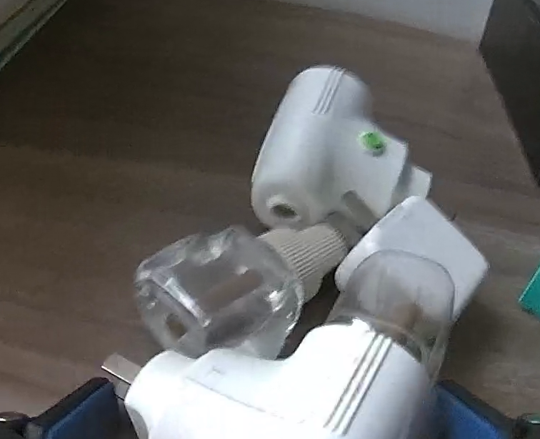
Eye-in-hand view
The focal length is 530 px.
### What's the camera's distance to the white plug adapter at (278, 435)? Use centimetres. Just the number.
10.0

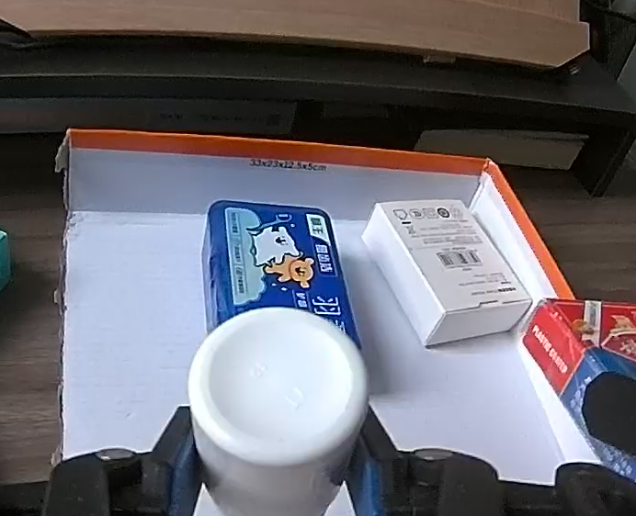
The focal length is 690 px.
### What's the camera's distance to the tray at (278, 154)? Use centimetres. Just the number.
34.0

